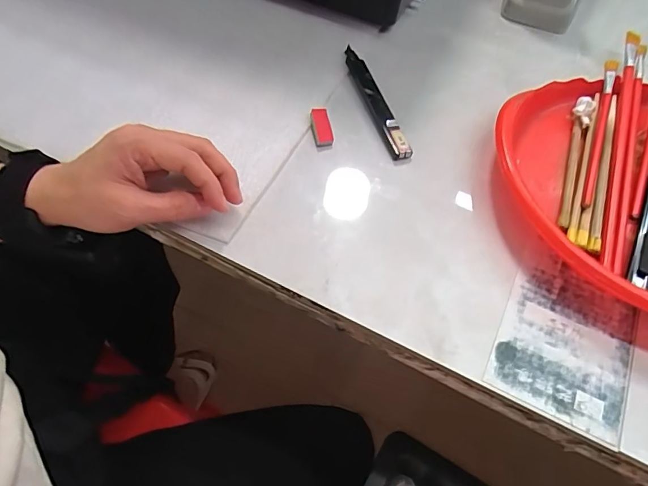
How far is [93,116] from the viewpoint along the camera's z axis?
36.7 cm

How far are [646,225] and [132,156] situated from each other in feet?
1.164

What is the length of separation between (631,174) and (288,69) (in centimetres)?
30.1

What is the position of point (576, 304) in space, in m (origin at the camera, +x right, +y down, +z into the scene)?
(0.169, 0.041, 0.301)

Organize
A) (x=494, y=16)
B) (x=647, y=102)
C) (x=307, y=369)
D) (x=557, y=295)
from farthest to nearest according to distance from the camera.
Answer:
(x=307, y=369) > (x=494, y=16) > (x=647, y=102) > (x=557, y=295)

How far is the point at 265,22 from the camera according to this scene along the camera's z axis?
0.447 metres

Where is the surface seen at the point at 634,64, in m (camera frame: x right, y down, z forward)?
(0.280, -0.161, 0.405)

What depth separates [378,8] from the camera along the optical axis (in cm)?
44.3

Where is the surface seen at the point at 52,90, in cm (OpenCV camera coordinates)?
(-22.9, -12.9, 38.0)

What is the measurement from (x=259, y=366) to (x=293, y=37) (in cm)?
76.3

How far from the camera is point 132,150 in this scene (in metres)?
0.274

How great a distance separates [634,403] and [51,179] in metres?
0.382

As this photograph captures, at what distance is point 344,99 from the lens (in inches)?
15.55

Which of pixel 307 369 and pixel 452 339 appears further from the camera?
pixel 307 369

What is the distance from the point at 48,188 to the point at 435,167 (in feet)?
0.893

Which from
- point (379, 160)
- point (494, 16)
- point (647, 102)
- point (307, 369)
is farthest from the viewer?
point (307, 369)

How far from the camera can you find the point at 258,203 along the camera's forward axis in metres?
0.330

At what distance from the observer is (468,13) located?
47.4cm

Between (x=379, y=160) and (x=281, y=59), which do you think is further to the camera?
(x=281, y=59)

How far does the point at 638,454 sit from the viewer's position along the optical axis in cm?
25.2

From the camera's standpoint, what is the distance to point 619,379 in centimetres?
27.6

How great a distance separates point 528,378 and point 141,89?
0.369m

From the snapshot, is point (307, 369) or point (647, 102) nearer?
point (647, 102)
